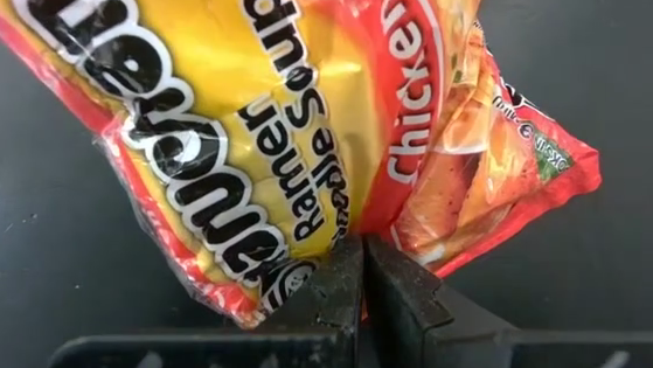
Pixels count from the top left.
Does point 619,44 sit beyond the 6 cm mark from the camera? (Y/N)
Y

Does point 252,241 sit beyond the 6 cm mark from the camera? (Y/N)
Y

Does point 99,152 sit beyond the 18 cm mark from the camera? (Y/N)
N

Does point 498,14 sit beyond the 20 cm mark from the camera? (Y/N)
N

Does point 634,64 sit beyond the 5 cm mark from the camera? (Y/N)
Y

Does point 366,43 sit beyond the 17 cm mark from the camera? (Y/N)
N

